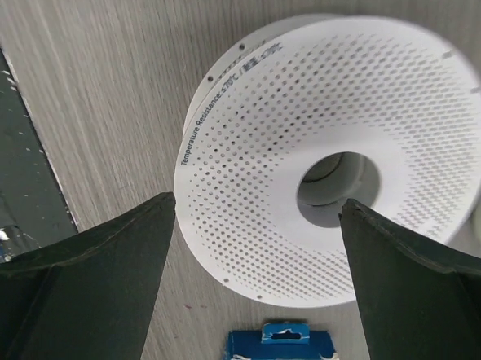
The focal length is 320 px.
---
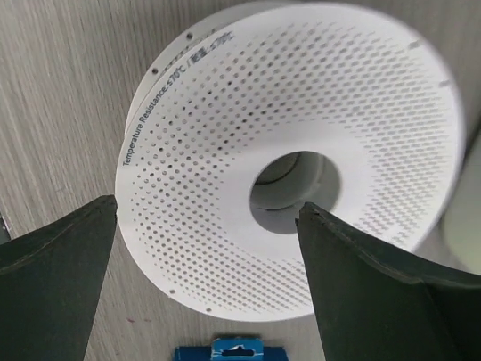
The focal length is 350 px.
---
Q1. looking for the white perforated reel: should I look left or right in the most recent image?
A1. right

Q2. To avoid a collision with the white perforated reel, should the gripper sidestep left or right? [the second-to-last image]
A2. left

